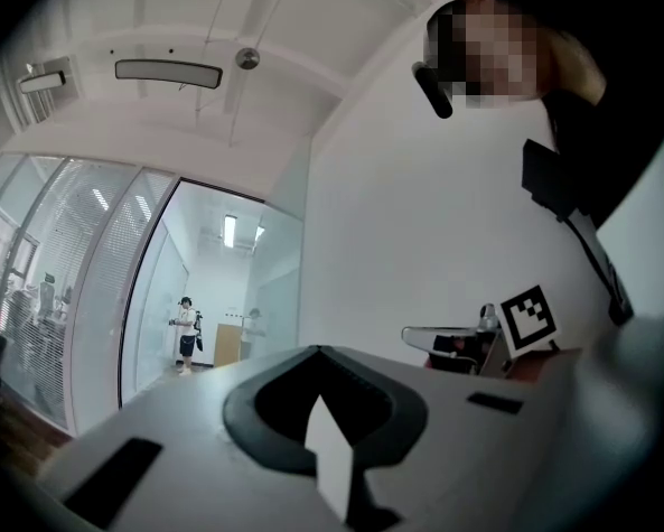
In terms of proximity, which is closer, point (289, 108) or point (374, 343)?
point (374, 343)

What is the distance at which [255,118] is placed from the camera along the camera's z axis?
1.699 metres

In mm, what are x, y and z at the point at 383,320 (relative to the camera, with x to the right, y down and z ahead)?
(164, 174, 517)

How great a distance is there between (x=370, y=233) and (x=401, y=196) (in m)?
0.186

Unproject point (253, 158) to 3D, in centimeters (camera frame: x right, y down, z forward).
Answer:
(-85.4, -119.4, 156.5)

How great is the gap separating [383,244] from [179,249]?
3.524m

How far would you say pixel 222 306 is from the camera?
3.823m

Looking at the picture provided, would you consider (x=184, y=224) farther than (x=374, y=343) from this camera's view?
Yes

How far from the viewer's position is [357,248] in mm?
715

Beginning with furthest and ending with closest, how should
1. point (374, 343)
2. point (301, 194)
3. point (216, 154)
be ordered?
point (216, 154)
point (301, 194)
point (374, 343)

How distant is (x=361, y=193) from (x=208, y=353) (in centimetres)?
473.4

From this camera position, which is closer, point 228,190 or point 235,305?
point 228,190

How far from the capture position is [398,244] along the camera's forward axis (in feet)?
1.762

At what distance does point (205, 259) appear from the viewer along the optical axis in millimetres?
3822

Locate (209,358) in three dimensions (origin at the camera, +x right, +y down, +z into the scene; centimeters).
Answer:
(-294.9, 230.8, 325.9)

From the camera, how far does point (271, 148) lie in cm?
173.3

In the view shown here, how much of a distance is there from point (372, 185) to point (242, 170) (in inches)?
57.08

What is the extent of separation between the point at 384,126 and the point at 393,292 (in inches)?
33.62

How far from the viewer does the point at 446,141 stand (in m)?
0.421

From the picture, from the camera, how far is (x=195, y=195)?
2.545 meters

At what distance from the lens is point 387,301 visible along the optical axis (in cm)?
52.1

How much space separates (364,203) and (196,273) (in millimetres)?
4636

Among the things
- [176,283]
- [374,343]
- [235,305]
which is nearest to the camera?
[374,343]
